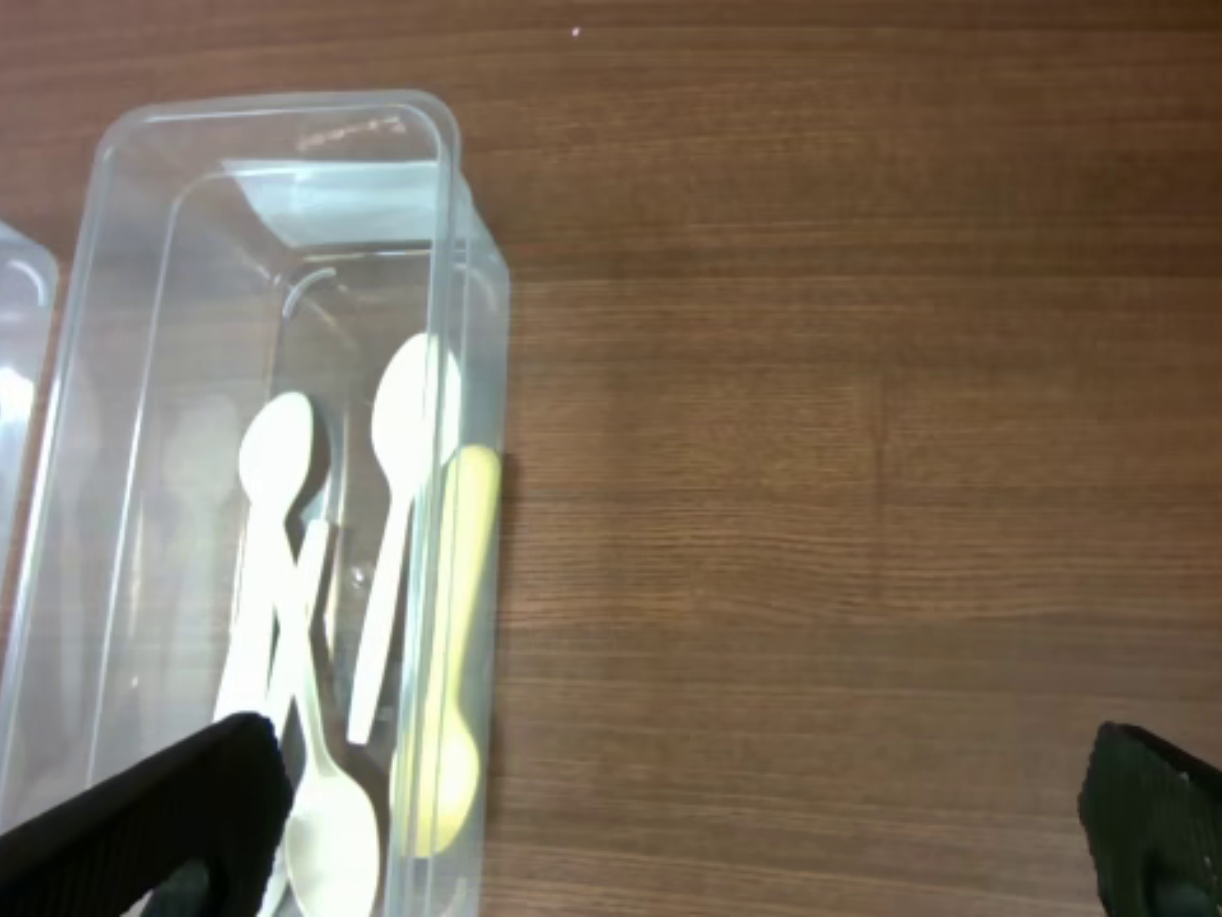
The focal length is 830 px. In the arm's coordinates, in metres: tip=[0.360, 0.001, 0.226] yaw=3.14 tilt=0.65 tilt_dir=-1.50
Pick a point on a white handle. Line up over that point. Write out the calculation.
White handle: pixel (380, 582)
Where the gripper would land: (719, 678)
Gap right in the image ≈ -0.142 m
Gap up in the image ≈ 0.038 m
Image right, in the arm's axes = (cos(yaw), sin(yaw)) = (cos(3.14), sin(3.14)) = (-1.000, 0.002)
Image up, in the arm's axes = (-sin(yaw), cos(yaw)) = (-0.002, -1.000)
Move = gap right × image right + gap up × image up = -0.142 × (-1.000, 0.002) + 0.038 × (-0.002, -1.000) = (0.142, -0.038) m
Target = tip + move = (0.360, 0.001) + (0.142, -0.038) = (0.502, -0.037) m
Length of the move = √(0.142² + (-0.038)²) = 0.147 m
Lined up before the move (within 0.02 m)? 0.147 ≥ 0.02, so no
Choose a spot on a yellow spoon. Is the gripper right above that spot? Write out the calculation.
Yellow spoon: pixel (449, 755)
Where the gripper would land: (719, 678)
Gap right in the image ≈ -0.104 m
Gap up in the image ≈ -0.029 m
Image right, in the arm's axes = (cos(yaw), sin(yaw)) = (cos(3.14), sin(3.14)) = (-1.000, 0.002)
Image up, in the arm's axes = (-sin(yaw), cos(yaw)) = (-0.002, -1.000)
Move = gap right × image right + gap up × image up = -0.104 × (-1.000, 0.002) + (-0.029) × (-0.002, -1.000) = (0.104, 0.029) m
Target = tip + move = (0.360, 0.001) + (0.104, 0.029) = (0.464, 0.030) m
Length of the move = √(0.104² + 0.029²) = 0.108 m
Lined up (within 0.02 m)? 0.108 ≥ 0.02, so no
